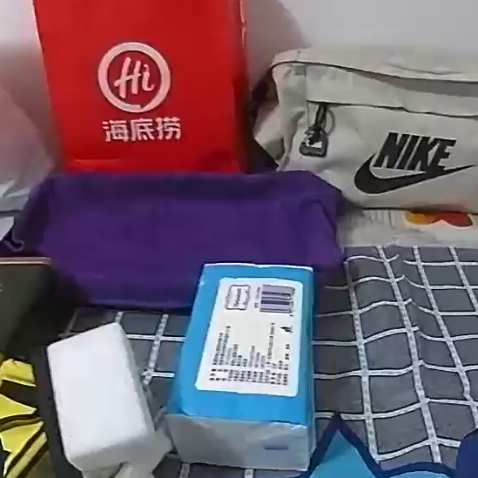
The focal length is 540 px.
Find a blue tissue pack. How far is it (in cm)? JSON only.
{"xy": [241, 390], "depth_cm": 32.9}
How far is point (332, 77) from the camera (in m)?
0.565
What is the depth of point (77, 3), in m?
0.531
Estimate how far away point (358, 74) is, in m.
0.561
